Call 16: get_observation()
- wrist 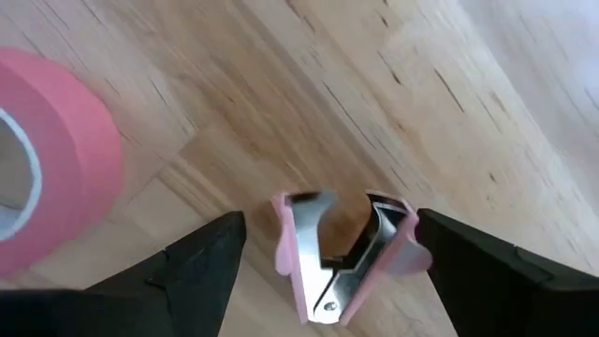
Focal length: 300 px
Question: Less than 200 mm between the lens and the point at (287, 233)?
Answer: yes

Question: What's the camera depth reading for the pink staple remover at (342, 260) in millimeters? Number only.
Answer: 107

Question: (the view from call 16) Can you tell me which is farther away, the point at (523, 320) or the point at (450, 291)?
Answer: point at (450, 291)

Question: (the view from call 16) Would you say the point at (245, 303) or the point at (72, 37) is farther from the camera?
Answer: point at (245, 303)

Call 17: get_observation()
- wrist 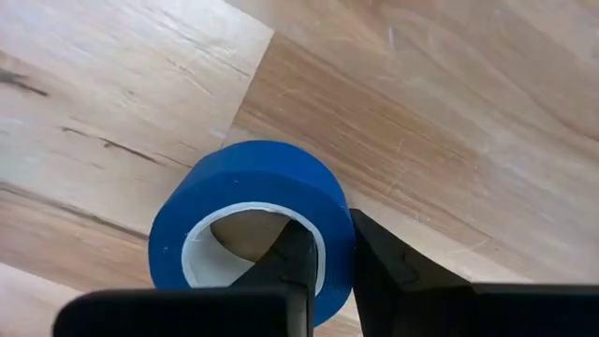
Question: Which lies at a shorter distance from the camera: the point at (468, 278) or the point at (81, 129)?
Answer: point at (81, 129)

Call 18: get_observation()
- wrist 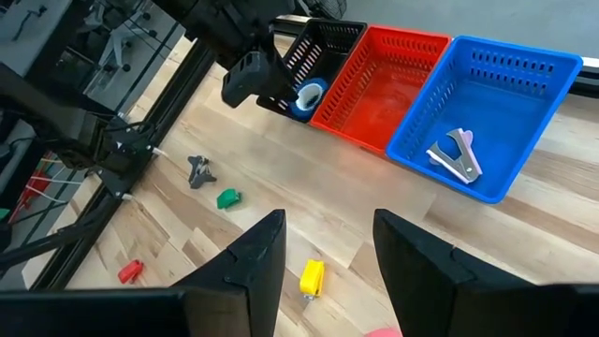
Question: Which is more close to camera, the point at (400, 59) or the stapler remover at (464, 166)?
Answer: stapler remover at (464, 166)

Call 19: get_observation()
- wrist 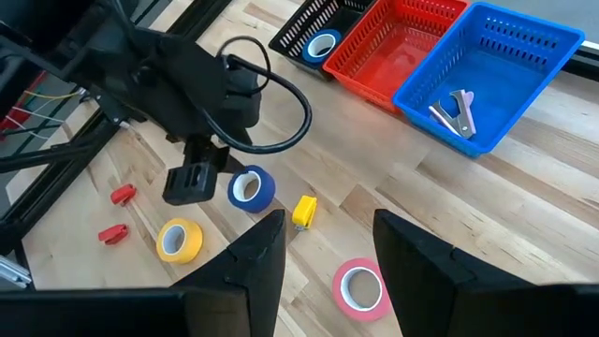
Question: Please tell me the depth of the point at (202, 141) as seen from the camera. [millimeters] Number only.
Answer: 317

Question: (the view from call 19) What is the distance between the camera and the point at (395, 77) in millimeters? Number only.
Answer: 410

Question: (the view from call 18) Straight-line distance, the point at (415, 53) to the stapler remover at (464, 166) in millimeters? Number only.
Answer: 156

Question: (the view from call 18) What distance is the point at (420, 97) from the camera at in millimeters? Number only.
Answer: 314

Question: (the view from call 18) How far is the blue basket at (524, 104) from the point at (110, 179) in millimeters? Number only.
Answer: 703

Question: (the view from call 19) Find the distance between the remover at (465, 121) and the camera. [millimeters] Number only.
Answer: 338

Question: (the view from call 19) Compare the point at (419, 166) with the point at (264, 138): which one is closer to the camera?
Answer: point at (419, 166)

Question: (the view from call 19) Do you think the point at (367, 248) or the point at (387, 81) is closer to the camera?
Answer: point at (367, 248)

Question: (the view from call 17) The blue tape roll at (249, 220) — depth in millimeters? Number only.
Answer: 106

